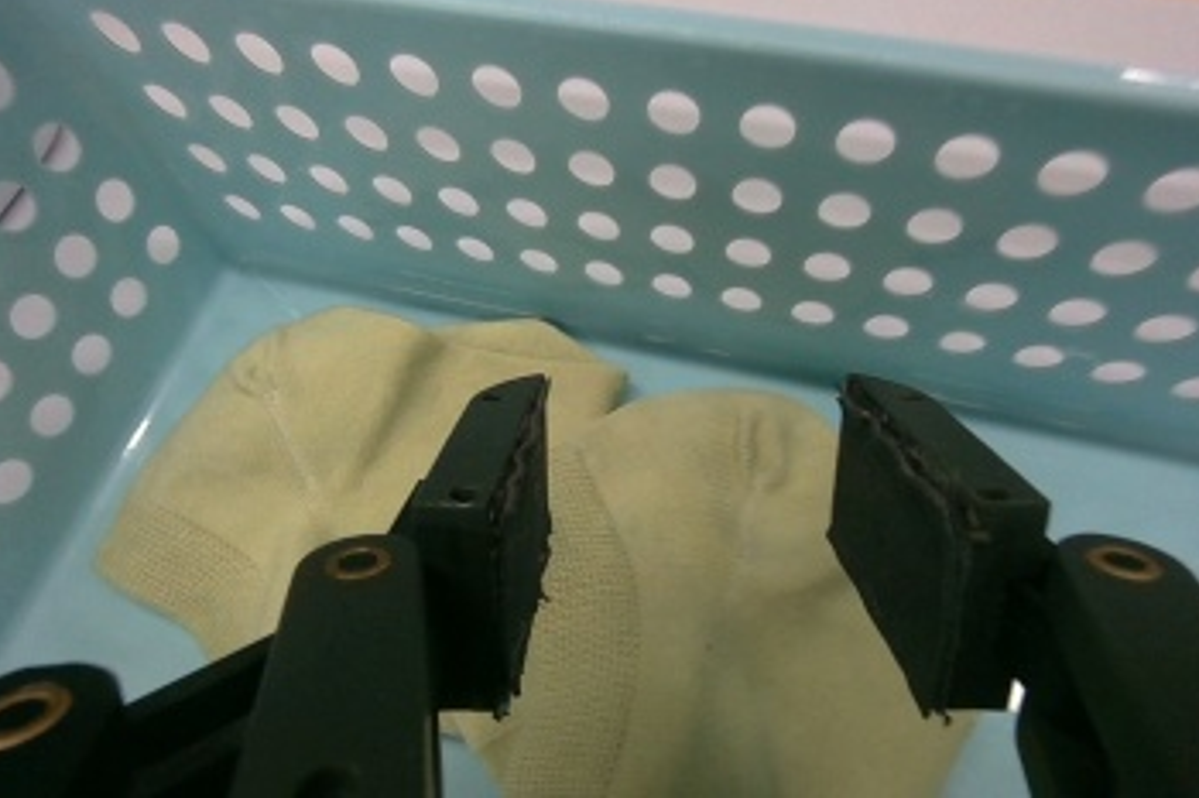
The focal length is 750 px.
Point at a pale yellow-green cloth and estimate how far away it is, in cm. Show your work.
Position in the image: (282, 470)
Opposite edges: (117, 580), (522, 318)
Span in the image = sqrt((522 - 117)^2 + (580 - 318)^2) = 482 px
Actual span ≈ 9.9 cm
Depth = focal length * actual span / span in the image = 750 * 9.9 / 482 = 15.4 cm
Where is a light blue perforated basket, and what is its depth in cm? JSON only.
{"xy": [786, 207], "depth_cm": 12.9}
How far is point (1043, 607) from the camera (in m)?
0.067
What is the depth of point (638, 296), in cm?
16.5
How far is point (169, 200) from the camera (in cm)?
17.1
